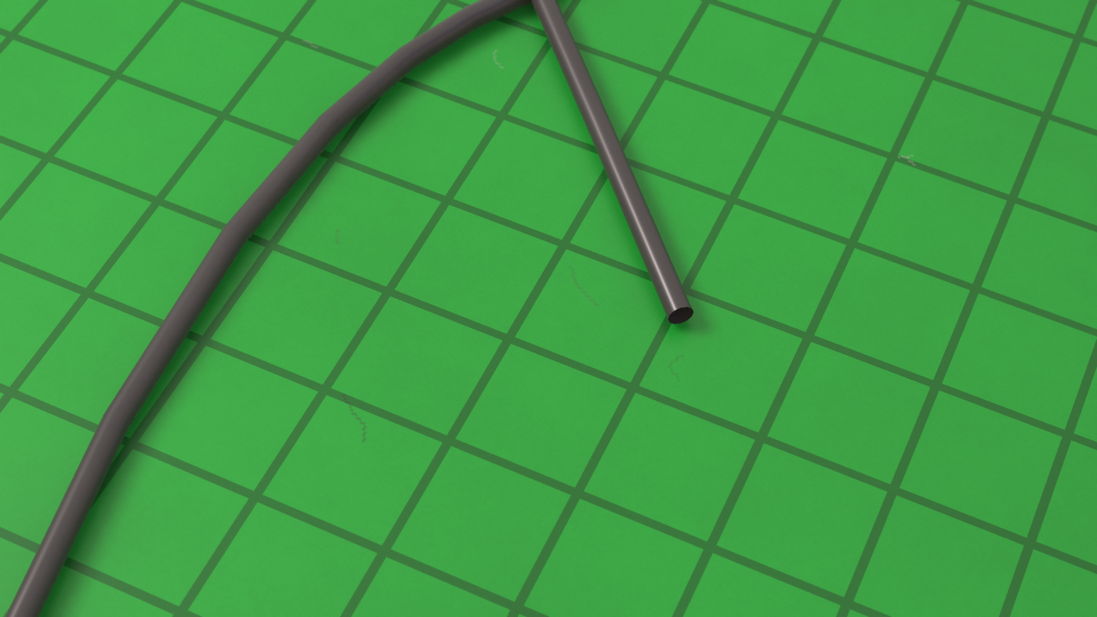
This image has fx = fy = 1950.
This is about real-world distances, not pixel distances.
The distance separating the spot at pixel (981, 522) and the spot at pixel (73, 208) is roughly 7.5 inches.
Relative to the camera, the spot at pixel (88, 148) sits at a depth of 16.1 inches.
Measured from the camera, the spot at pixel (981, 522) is 14.3 inches away.
